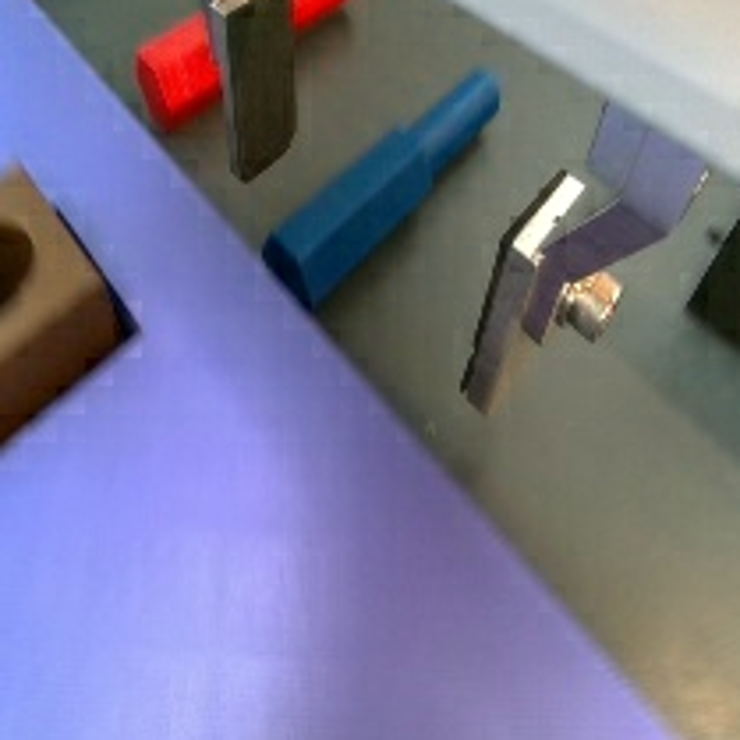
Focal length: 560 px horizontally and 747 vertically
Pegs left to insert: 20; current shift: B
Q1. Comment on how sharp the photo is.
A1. The photo is soft and low in resolution, with little fine detail.

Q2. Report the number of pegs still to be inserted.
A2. There are 20 pegs left to insert.

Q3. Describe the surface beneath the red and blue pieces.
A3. They are on a plain, dull grey surface.

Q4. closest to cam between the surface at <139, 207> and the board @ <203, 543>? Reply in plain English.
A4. The board @ <203, 543> is nearer.

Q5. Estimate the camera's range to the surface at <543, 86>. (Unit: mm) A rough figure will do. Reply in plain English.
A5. The depth is 230 mm.

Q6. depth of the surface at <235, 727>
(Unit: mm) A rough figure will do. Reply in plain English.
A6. 69 mm.

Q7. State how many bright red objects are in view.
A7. There is one bright red object in view.

